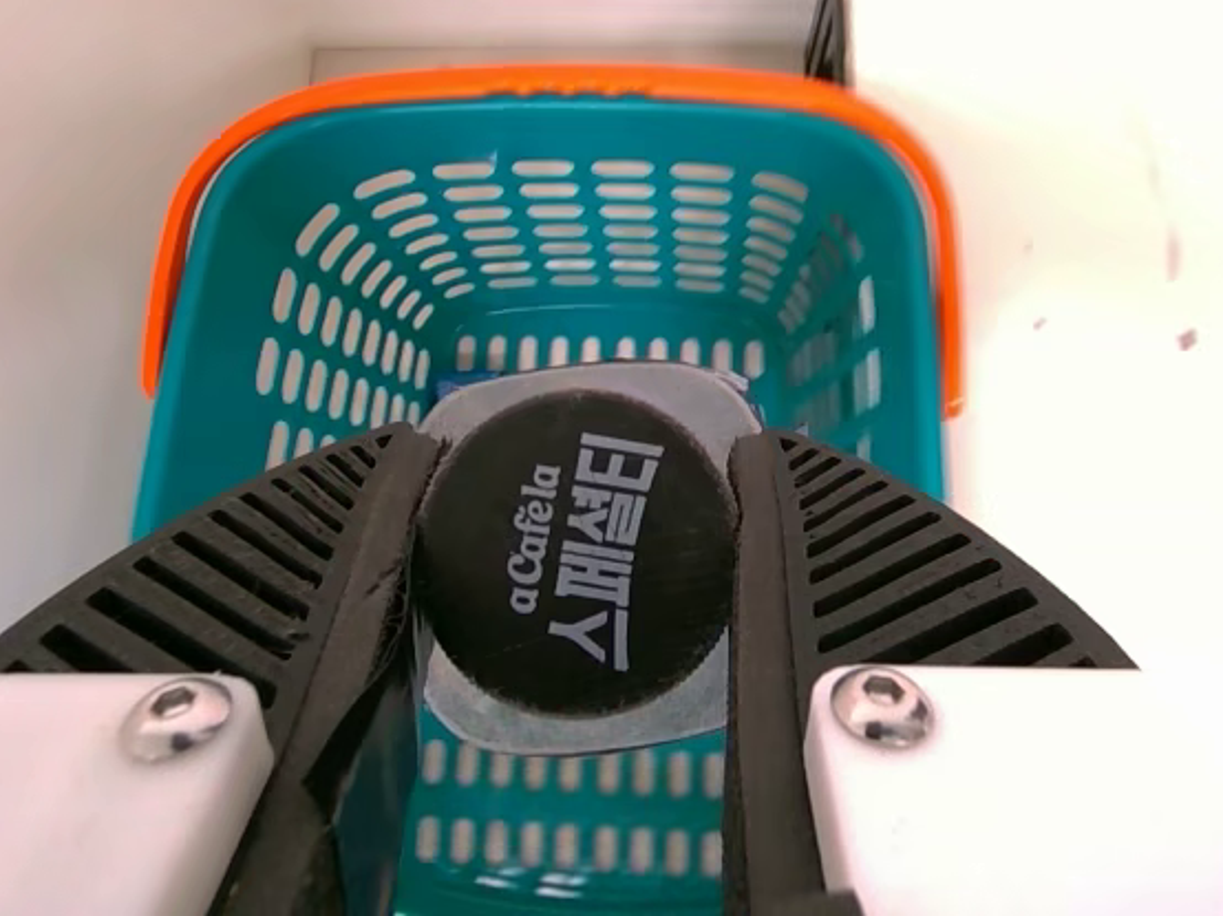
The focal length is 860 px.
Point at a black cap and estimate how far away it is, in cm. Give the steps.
Position in the image: (572, 557)
Opposite edges: (575, 391), (575, 714)
Span in pixels = 714 − 391 = 323 px
Actual span ≈ 3.7 cm
Distance from the camera = focal length × actual span / span in pixels = 860 × 3.7 / 323 = 9.9 cm
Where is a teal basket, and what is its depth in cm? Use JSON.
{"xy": [387, 252], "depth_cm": 40.5}
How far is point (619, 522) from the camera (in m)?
0.101
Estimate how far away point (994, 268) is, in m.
0.347
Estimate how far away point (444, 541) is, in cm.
10.0
